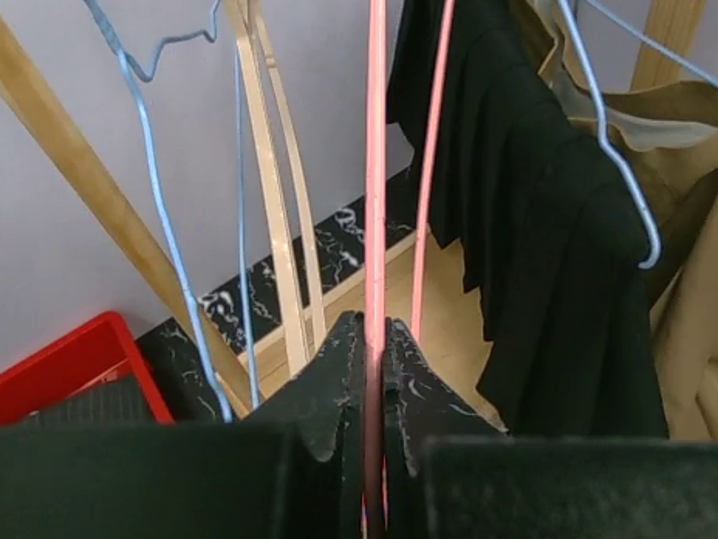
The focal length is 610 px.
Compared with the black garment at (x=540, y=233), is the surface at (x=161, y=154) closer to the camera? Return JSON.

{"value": false}

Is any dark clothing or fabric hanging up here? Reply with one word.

Yes

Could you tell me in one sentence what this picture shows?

A gripper is seen close up in front of several hangers, with black and tan fabric hanging on the right, a wooden pole on the left and a red plastic container in the lower left.

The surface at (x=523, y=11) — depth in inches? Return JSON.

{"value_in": 20.3}

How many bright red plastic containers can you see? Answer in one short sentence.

There is one red plastic container.

